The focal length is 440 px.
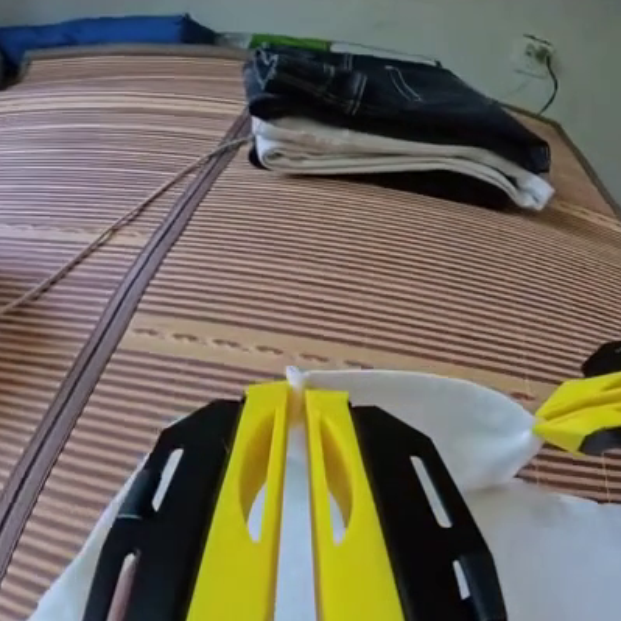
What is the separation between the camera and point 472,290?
670 mm

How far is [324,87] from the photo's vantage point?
72.4cm

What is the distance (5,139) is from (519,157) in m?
1.229

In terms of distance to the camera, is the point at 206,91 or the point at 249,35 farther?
the point at 249,35

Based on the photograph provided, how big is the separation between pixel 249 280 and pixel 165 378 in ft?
0.646

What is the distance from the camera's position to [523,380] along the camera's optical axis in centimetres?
55.6

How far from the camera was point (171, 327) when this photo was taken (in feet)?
1.788

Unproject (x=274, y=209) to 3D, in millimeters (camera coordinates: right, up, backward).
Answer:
(-61, 178, -764)

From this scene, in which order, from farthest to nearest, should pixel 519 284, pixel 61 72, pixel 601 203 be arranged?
1. pixel 61 72
2. pixel 601 203
3. pixel 519 284

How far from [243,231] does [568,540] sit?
63.0 centimetres

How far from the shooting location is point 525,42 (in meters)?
1.559

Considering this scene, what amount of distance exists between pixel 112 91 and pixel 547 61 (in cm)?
165.4

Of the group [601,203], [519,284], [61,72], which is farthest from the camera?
[61,72]

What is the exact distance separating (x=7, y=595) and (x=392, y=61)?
119.6cm

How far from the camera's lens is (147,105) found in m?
1.108

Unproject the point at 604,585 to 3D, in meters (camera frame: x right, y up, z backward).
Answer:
(0.338, -0.285, -0.360)

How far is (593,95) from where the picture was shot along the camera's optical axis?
5.290 ft

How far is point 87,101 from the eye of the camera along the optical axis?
3.695ft

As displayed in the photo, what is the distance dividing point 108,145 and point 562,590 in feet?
3.764

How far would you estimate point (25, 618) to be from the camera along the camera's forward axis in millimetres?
269

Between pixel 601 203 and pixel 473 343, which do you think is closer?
pixel 473 343

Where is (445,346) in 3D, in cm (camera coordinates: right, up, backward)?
(18.3, -4.4, -57.7)

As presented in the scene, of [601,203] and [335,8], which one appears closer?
[601,203]
